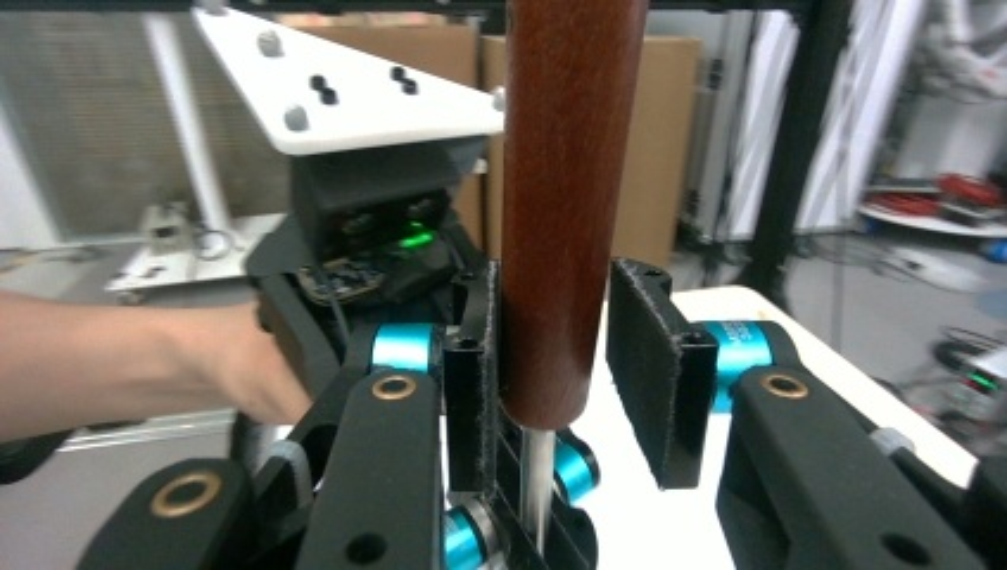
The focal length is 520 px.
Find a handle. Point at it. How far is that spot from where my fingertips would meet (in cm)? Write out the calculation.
Where the fingertips would meet: at (544, 313), depth ≈ 11.2 cm
Handle: at (571, 203), depth ≈ 7.9 cm
Ahead = object depth − fingertip depth = 7.9 − 11.2 = -3.3 cm
Right of the fingertips ≈ 0.1 cm
Down from the fingertips ≈ -1.9 cm
Total distance = √(ahead² + right² + down²) = √((-3.3)² + 0.1² + (-1.9)²) = 3.8 cm
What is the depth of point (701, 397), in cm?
7.3
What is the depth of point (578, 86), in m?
0.072
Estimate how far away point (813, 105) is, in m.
1.208
